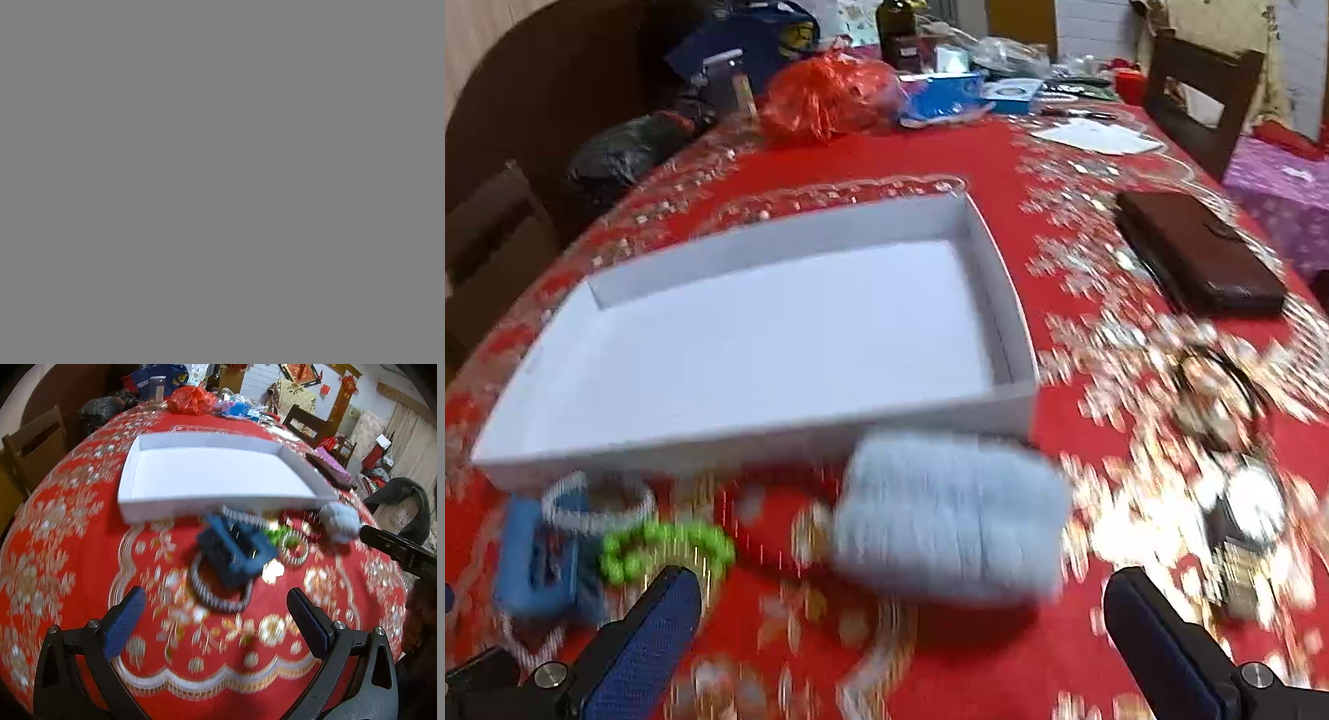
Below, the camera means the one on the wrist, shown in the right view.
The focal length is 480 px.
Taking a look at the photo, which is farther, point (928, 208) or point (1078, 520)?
point (928, 208)

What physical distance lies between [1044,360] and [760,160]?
56.9 cm

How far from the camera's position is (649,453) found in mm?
209

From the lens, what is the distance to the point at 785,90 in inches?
26.48

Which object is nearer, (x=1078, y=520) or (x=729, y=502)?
(x=1078, y=520)

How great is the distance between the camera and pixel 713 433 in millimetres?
198

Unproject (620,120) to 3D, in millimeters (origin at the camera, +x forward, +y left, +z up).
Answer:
(1104, 749, 714)

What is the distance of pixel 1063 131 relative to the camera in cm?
58.2

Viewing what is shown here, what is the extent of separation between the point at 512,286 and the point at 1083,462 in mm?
1045

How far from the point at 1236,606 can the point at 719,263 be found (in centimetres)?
40.1

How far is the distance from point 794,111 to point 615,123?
0.81 meters

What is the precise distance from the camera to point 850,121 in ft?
2.17

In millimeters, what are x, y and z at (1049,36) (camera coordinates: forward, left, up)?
(2102, -850, 1813)

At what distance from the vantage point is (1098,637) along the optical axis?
0.14 meters

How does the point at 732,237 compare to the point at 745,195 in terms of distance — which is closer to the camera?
the point at 732,237

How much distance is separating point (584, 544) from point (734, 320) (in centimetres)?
18.5

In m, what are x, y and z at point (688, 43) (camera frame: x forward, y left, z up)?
(0.730, 0.374, 0.629)

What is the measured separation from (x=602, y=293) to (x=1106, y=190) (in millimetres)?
480

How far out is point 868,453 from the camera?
0.16 meters

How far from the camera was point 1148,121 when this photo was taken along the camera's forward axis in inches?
25.09

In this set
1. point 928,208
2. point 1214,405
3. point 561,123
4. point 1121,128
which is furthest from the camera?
point 561,123

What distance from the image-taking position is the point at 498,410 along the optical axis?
25.4 centimetres

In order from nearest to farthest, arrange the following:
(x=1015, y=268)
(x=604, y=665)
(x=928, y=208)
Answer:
(x=604, y=665) < (x=1015, y=268) < (x=928, y=208)
